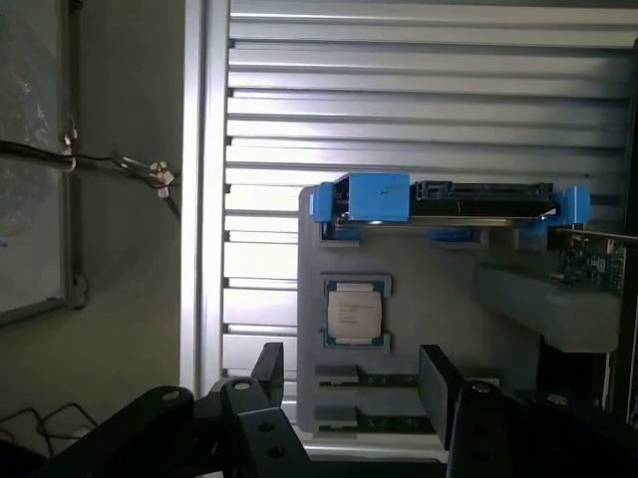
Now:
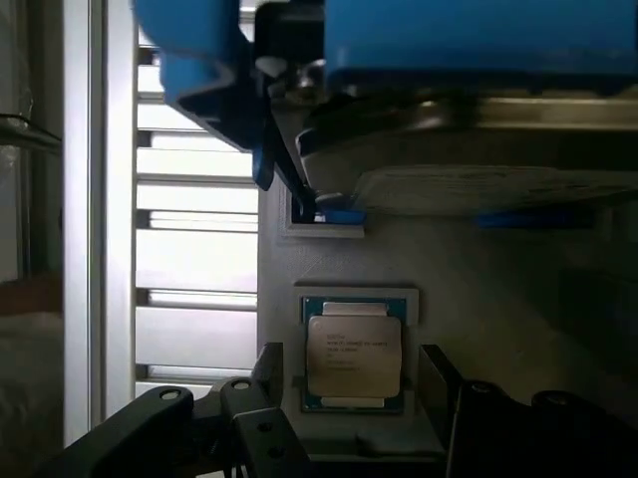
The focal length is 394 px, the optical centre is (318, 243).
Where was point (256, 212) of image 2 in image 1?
[297, 232]
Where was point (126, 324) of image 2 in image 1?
[217, 299]
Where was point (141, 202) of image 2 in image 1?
[227, 226]
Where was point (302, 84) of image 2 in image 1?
[343, 216]
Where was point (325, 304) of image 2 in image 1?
[338, 284]
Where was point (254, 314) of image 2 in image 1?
[296, 292]
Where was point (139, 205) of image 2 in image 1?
[226, 228]
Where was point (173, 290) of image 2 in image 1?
[246, 278]
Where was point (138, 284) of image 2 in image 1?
[225, 275]
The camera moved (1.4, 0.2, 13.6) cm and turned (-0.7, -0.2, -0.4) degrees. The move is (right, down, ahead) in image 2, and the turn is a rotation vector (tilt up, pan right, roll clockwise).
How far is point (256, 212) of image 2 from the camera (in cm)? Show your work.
In image 1: (297, 232)
Lens distortion: small
Corrected for the turn = (297, 232) rotated by (0.7, 0.2, 0.4) degrees = (298, 227)
Parallax in x = 298 − 256 = 42 px
Pixels from centre = 298 − 318 = -20 px
Depth = (focal length × move right − pixels from centre × move ahead) / parallax = (394 × 1.4 − (-20) × 13.6) / 42 = (551.6 − (-272)) / 42 = 823.6 / 42 = 19.6 cm
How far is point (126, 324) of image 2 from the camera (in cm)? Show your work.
In image 1: (217, 299)
Lens distortion: small
Corrected for the turn = (217, 299) rotated by (0.7, 0.2, 0.4) degrees = (218, 293)
Parallax in x = 218 − 126 = 92 px
Pixels from centre = 218 − 318 = -100 px
Depth = (focal length × move right − pixels from centre × move ahead) / parallax = (394 × 1.4 − (-100) × 13.6) / 92 = (551.6 − (-1360)) / 92 = 1911.6 / 92 = 20.8 cm
